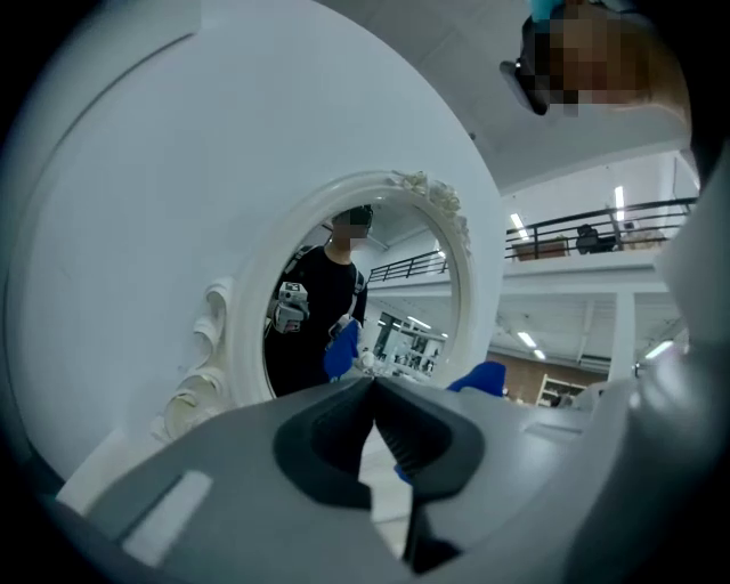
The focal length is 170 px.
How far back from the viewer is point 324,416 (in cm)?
6.4

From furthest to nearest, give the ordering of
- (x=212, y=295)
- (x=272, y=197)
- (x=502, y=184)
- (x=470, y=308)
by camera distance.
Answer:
(x=502, y=184) → (x=470, y=308) → (x=272, y=197) → (x=212, y=295)

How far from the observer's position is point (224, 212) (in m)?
0.20

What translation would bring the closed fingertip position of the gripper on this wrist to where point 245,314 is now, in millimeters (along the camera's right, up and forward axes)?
(-180, 25, 100)

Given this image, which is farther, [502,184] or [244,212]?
[502,184]

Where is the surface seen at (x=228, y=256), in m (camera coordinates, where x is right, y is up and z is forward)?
(-0.208, 0.057, 0.212)

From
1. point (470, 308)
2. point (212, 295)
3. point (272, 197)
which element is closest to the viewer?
point (212, 295)

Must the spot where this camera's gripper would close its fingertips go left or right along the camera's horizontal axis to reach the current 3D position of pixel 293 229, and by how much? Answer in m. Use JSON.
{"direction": "left", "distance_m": 0.119}

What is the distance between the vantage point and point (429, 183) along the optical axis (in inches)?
13.43

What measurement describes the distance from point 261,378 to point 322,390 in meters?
0.21

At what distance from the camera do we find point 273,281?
0.754 feet

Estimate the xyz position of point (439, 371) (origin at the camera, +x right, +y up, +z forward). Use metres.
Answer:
(0.195, -0.212, 0.432)

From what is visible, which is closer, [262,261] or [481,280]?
[262,261]

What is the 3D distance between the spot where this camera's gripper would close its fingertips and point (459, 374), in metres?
0.43

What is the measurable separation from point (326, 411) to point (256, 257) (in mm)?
234

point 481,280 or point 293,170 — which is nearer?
point 293,170

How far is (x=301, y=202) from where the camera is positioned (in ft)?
0.79

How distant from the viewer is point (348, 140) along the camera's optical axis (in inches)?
11.57

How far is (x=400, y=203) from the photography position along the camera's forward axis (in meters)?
0.35

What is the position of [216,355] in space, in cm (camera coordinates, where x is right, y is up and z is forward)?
(-21.7, -8.7, 19.0)

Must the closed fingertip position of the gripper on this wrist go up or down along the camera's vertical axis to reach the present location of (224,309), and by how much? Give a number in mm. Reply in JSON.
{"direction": "up", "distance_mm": 33}

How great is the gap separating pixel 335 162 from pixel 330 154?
2.3 centimetres

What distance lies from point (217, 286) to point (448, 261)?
51.2cm

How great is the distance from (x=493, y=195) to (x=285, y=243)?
900mm

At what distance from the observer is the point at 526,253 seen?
7.188 ft

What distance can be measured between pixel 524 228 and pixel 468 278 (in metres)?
3.29

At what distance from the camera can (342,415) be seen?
0.08 m
